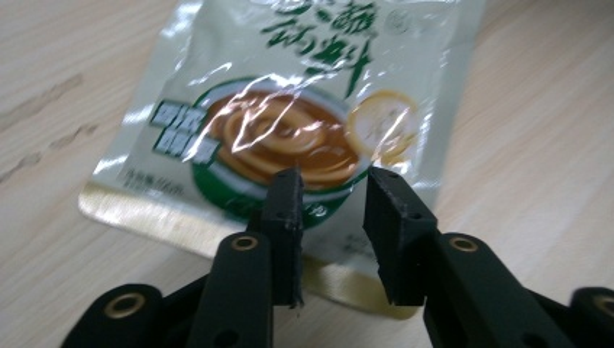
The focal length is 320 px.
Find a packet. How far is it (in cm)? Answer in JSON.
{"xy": [312, 84], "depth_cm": 12.3}
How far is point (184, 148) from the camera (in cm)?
11.8
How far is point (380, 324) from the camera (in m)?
0.108
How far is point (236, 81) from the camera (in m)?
0.124
